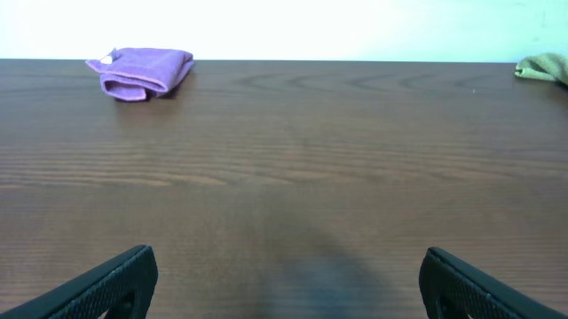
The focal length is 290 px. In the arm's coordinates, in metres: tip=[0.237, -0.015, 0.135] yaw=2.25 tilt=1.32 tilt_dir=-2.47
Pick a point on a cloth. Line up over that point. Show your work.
Cloth: at (145, 71)
Where the gripper would land: below the picture
Offset right in the picture ≈ -0.213 m
Offset up in the picture ≈ 0.371 m
Picture right, in the arm's axes = (cos(yaw), sin(yaw)) = (cos(2.25), sin(2.25)) = (-0.628, 0.778)
Picture up, in the arm's axes = (-sin(yaw), cos(yaw)) = (-0.778, -0.628)
Move = offset right × picture right + offset up × picture up = -0.213 × (-0.628, 0.778) + 0.371 × (-0.778, -0.628) = (-0.155, -0.399) m
New position = tip + move = (0.237, -0.015) + (-0.155, -0.399) = (0.082, -0.414) m
Length of the move = √((-0.155)² + (-0.399)²) = 0.428 m
Lined up to begin with (within 0.02 m)? 0.428 ≥ 0.02, so no
